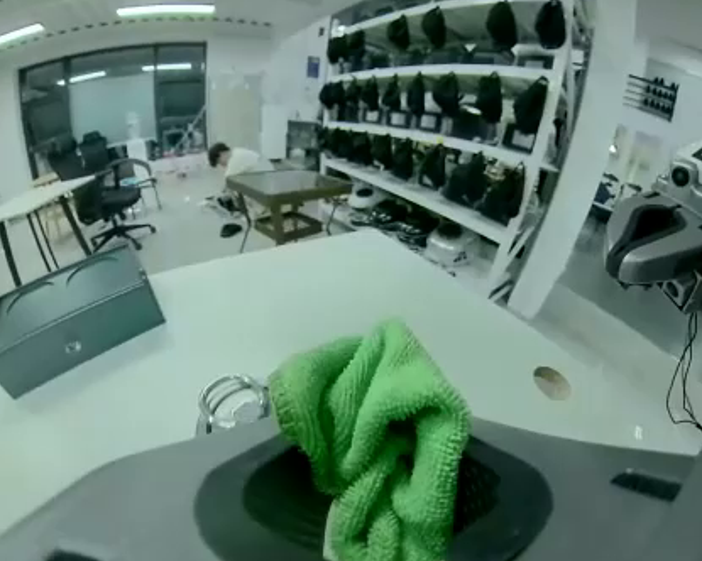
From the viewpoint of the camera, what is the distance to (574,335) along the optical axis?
1.459 meters

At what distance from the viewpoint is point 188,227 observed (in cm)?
236.6

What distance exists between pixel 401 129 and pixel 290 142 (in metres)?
3.802

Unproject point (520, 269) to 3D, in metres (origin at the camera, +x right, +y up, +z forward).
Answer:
(1.171, 0.076, 1.575)

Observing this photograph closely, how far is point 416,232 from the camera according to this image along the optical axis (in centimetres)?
195.6

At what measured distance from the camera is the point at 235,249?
81.27 inches

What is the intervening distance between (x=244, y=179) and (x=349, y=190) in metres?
0.666

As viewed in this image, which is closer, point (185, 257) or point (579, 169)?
point (579, 169)

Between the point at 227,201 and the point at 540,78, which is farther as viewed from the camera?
the point at 227,201

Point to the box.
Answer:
(71, 321)

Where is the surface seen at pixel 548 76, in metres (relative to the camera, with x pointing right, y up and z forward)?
(0.888, 0.932, 0.787)

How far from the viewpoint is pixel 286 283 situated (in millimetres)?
425

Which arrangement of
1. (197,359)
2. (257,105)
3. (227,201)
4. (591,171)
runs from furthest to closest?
(257,105) → (227,201) → (591,171) → (197,359)

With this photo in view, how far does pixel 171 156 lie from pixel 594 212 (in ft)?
26.832

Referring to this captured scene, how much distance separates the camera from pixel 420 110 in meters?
1.404

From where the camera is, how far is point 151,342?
0.920 ft

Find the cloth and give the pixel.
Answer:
(376, 446)

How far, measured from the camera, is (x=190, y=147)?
4.174 meters

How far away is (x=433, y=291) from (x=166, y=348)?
0.420 meters
